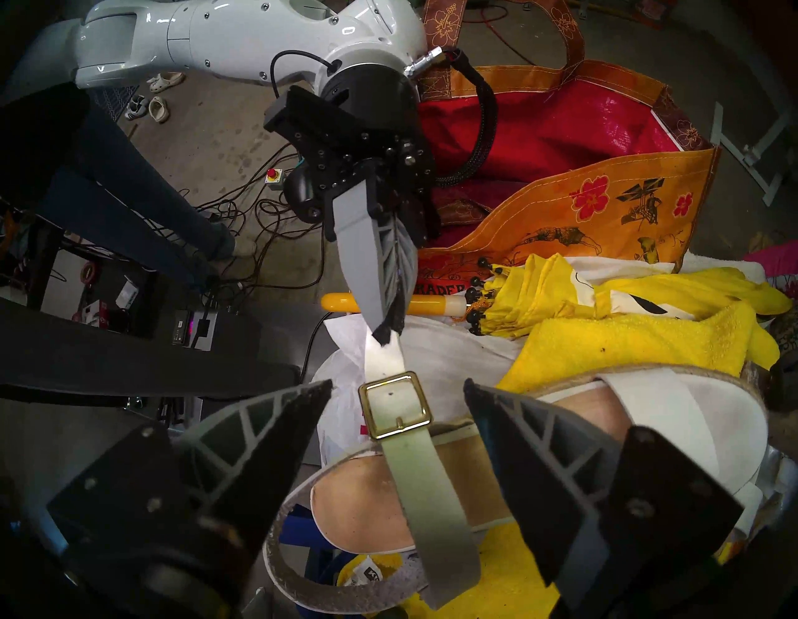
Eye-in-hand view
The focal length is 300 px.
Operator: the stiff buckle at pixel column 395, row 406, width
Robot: Approx. 1.1 in
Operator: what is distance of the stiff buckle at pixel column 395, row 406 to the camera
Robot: Approx. 5.2 in
